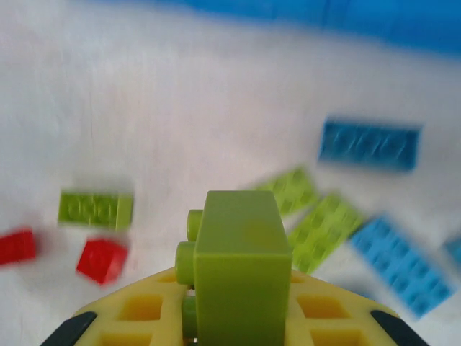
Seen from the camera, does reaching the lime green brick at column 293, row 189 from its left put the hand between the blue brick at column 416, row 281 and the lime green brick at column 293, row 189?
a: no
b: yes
a
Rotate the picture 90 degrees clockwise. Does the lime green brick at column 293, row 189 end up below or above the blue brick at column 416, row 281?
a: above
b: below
a
